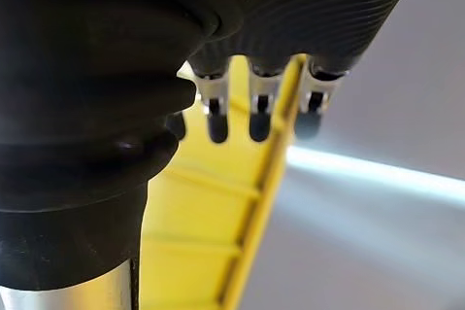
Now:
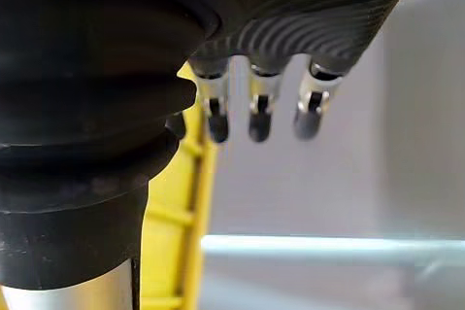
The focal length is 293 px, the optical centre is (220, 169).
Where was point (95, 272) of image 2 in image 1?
on the gripper
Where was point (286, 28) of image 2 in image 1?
on the gripper
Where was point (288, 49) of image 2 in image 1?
on the gripper
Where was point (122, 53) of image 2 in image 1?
on the gripper
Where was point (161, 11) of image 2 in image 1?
on the gripper
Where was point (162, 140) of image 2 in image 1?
on the gripper
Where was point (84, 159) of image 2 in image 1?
on the gripper
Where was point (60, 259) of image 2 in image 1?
on the gripper
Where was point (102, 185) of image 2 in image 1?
on the gripper
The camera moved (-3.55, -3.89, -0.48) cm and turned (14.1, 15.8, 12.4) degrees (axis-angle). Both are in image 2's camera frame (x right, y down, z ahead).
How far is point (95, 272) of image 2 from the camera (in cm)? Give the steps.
In image 1: it moves with the camera, so can't triangulate
Estimated depth ≈ 8.2 cm
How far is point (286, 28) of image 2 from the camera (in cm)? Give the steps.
In image 1: it moves with the camera, so can't triangulate
Estimated depth ≈ 9.8 cm
